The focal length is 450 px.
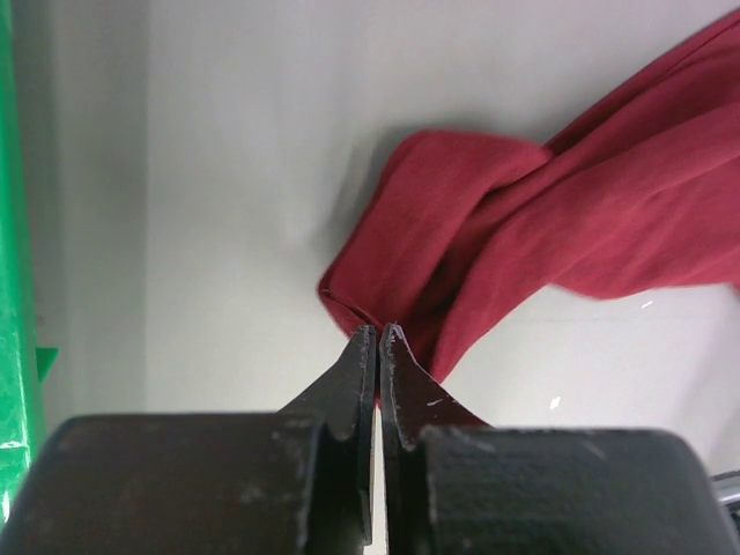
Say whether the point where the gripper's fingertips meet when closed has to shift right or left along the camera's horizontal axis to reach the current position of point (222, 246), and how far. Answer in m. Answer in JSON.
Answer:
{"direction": "left", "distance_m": 0.064}

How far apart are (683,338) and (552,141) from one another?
0.708ft

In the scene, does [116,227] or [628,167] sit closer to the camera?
[116,227]

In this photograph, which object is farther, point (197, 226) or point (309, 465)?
point (197, 226)

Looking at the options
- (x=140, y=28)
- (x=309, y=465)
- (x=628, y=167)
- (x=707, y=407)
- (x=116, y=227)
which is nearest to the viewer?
(x=309, y=465)

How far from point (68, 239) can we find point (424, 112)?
0.149 meters

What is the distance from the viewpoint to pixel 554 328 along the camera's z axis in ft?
0.914

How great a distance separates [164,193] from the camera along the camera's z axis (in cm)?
17.1

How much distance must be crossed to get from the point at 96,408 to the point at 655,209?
0.281 m

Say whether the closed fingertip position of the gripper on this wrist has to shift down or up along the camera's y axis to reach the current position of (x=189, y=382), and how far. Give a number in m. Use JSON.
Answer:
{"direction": "down", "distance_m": 0.028}

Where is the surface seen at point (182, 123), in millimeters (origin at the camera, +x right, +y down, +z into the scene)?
(-71, -57, 163)

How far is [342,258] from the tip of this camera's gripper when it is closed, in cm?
3.8

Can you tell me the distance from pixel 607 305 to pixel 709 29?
157mm

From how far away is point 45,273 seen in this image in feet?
0.549

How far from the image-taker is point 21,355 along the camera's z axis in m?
0.115

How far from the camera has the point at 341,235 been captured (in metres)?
0.203

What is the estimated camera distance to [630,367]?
0.326 meters

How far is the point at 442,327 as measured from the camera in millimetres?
199

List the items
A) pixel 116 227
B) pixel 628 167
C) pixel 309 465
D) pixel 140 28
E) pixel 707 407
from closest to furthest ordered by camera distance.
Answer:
pixel 309 465, pixel 140 28, pixel 116 227, pixel 628 167, pixel 707 407

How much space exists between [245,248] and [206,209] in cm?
2.2

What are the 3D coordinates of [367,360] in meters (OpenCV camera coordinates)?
(-0.002, 0.020, 0.109)

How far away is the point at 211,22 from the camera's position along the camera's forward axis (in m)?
0.154

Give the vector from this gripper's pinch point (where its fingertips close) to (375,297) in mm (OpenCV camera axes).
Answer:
(-1, -12, 21)

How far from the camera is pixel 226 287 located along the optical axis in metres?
0.194

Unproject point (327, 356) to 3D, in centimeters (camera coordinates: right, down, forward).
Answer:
(-2.4, 3.9, 22.7)
